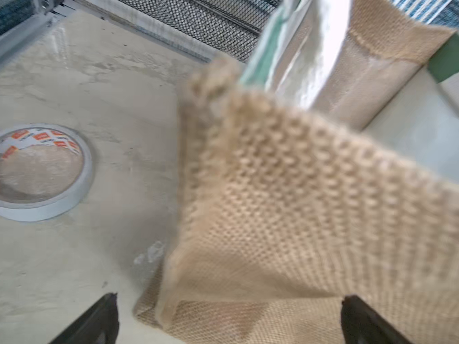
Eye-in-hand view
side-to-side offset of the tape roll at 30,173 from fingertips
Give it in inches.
Left by 8 in
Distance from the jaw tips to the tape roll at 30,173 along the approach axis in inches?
6 in
